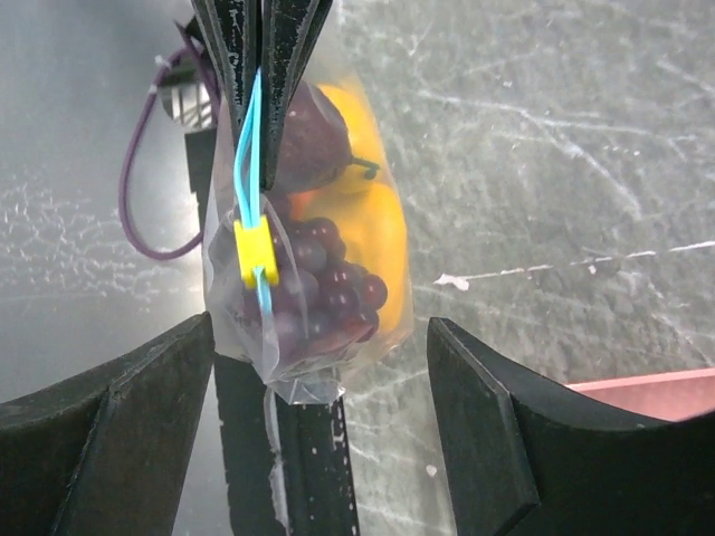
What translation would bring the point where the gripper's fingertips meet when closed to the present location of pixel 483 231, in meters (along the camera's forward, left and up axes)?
(0.332, -0.134, 0.054)

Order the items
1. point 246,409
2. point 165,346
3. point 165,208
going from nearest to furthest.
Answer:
point 165,346, point 246,409, point 165,208

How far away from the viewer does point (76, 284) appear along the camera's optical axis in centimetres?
47.7

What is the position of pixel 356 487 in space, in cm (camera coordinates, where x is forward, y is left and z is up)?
(44.7, 0.1, -20.2)

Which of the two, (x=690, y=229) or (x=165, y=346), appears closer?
(x=165, y=346)

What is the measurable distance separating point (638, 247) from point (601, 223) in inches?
1.60

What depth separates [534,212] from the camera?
19.00 inches

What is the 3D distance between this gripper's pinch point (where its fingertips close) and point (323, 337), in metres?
0.061

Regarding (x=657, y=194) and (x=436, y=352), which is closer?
(x=436, y=352)

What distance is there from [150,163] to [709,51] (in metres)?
0.588

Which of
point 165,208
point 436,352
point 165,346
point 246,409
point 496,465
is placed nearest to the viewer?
point 496,465

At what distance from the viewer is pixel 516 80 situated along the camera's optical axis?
19.82 inches

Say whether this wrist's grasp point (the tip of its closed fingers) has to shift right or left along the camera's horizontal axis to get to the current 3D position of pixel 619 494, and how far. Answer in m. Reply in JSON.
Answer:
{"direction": "right", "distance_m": 0.041}

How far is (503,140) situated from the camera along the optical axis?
0.494 metres

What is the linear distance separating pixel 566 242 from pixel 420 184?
153 mm

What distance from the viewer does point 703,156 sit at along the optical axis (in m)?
0.488

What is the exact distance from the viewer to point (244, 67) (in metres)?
0.136

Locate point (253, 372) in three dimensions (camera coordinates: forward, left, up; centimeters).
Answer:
(46.0, 10.0, -10.0)

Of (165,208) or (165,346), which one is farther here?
(165,208)

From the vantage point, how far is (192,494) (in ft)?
1.460

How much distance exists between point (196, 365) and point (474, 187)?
405 mm

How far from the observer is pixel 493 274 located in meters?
0.474

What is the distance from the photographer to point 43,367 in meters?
0.466

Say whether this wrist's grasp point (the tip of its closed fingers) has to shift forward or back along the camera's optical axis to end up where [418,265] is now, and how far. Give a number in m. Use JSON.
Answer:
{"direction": "forward", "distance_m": 0.328}

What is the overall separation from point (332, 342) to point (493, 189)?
32.8cm

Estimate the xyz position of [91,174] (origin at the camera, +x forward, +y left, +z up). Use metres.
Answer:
(0.494, 0.279, 0.098)

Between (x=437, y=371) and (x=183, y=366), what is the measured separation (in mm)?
67
